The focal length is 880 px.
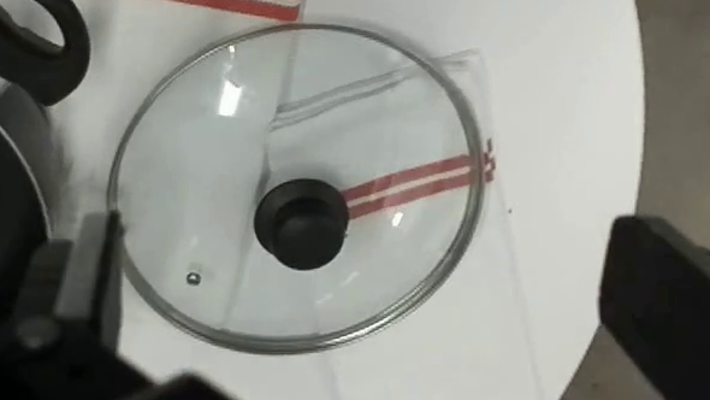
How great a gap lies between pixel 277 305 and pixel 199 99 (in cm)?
17.1

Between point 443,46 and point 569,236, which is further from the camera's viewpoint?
point 569,236

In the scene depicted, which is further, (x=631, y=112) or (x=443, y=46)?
(x=631, y=112)

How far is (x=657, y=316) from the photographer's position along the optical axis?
0.510 ft

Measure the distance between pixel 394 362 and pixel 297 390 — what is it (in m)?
0.076

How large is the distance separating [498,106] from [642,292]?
0.449 m

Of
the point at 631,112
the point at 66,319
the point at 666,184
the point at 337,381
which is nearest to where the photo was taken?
the point at 66,319

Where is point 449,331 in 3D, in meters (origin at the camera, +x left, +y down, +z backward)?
(-0.067, 0.097, -0.685)

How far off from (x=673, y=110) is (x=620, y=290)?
1.435 meters

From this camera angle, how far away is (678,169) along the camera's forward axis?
5.178 ft

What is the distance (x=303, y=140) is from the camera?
1.888 feet

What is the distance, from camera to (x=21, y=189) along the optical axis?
523 mm

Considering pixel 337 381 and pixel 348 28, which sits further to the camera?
pixel 337 381

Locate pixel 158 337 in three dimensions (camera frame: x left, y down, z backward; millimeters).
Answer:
(142, 100, -630)

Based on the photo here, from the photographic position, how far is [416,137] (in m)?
0.596

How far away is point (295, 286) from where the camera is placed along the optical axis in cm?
63.2

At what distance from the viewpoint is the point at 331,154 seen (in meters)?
0.586

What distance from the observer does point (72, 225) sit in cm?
56.7

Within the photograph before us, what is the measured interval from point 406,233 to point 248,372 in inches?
6.26

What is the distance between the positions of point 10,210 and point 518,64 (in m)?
0.337

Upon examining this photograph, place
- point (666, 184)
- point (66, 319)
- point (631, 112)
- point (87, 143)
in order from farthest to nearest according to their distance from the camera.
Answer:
point (666, 184)
point (631, 112)
point (87, 143)
point (66, 319)

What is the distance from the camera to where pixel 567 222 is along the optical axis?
2.161ft

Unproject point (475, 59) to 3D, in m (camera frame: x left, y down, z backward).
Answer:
(-0.075, -0.090, -0.579)
